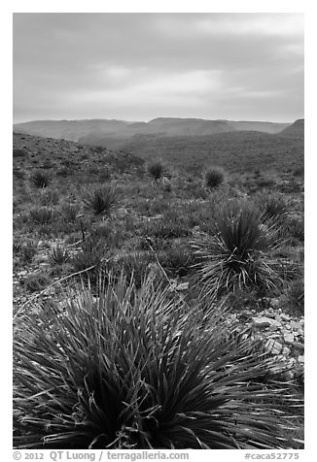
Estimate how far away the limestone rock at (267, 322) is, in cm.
457.4
